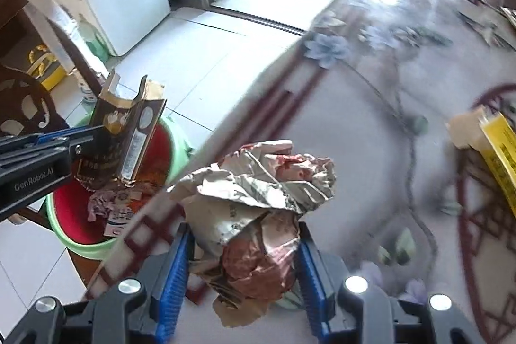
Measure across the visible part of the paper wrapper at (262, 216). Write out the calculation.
Actual size ≈ 5.7 cm
Edges: (230, 154), (294, 279)
Size in pixels = √((294 − 230)² + (279 − 154)²) = 140 px
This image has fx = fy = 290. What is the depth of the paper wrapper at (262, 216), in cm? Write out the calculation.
Depth = focal length × actual size / size in pixels = 290 × 5.7 / 140 = 11.8 cm
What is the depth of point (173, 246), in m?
0.101
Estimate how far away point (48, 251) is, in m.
1.044
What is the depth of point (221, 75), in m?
1.360
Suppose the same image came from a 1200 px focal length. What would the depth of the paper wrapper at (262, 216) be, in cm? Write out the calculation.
Depth = focal length × actual size / size in pixels = 1200 × 5.7 / 140 = 48.9 cm
